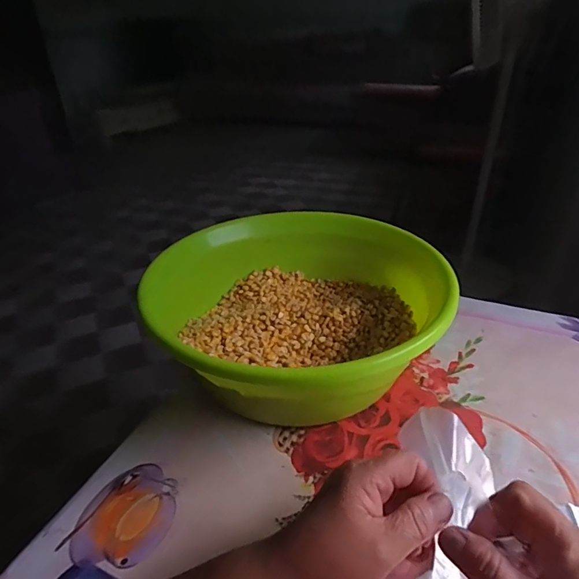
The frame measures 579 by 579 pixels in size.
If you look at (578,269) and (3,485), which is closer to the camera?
(3,485)

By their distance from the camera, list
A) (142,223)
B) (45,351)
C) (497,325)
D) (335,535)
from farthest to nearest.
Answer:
1. (142,223)
2. (45,351)
3. (497,325)
4. (335,535)

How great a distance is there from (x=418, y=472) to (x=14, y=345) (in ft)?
5.16

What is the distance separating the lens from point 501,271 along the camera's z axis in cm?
164.1

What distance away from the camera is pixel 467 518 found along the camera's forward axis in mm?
270

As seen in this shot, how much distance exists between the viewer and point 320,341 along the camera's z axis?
1.798ft

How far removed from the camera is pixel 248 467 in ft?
1.40

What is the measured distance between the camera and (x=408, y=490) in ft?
0.94

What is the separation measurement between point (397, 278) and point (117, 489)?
0.41m

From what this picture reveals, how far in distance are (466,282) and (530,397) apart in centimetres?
137.1

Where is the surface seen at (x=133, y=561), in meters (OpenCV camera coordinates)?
(-0.130, 0.227, 0.359)

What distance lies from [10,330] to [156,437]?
1.34m

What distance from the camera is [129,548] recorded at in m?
0.37

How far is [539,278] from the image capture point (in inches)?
55.54

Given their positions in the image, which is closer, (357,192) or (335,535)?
(335,535)

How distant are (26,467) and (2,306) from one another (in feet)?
2.95

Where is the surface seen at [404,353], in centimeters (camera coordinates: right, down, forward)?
(10.4, 5.8, 38.8)

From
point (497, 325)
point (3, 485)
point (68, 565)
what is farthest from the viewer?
point (3, 485)

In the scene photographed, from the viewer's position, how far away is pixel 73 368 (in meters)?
1.36

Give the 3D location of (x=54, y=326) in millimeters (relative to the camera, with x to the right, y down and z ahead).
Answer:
(-853, 135, 1553)

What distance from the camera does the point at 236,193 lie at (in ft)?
8.34

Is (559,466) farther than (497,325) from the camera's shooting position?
No

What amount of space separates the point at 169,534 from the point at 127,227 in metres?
2.03
